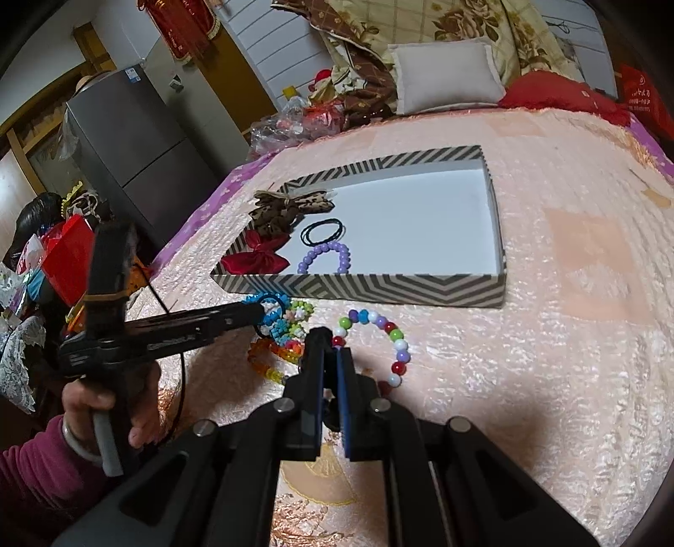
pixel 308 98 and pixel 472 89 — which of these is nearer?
pixel 472 89

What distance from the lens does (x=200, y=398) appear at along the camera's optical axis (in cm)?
22.9

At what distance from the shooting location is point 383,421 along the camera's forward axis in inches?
2.75

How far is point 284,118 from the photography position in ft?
3.101

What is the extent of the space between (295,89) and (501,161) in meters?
1.183

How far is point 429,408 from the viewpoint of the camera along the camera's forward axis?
0.141m

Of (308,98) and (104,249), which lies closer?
(104,249)

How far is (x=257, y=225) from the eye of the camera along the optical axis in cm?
34.7

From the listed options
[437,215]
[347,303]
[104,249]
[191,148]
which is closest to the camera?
[104,249]

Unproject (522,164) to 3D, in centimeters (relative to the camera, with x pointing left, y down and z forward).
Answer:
(-27.2, -17.1, 24.9)

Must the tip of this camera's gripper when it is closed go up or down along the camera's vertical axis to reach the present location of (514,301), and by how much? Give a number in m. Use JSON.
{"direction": "up", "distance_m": 0.026}

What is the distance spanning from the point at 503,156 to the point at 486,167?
0.442ft

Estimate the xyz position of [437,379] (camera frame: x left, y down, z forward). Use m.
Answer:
(-0.074, 0.061, 0.151)

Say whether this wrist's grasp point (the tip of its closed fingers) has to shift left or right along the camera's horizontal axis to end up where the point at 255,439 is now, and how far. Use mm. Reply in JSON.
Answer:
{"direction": "left", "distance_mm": 20}

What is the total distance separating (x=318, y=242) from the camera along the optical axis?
306mm

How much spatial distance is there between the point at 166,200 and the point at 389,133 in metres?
1.251

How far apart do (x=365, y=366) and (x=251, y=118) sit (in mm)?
1583

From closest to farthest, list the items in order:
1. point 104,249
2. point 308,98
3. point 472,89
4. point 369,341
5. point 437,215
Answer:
point 104,249, point 369,341, point 437,215, point 472,89, point 308,98

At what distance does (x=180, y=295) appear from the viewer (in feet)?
1.379

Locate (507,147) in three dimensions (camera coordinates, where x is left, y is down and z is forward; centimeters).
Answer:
(-28.9, -22.2, 28.7)

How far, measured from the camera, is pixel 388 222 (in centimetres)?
28.2

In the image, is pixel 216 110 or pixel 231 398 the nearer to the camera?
pixel 231 398

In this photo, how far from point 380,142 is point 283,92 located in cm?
92.5

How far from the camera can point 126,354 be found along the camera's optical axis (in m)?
0.121

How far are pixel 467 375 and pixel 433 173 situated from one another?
0.902ft

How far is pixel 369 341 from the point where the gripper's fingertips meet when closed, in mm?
75

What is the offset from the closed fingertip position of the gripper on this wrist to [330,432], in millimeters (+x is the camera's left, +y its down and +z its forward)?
(-2, 64, 29)
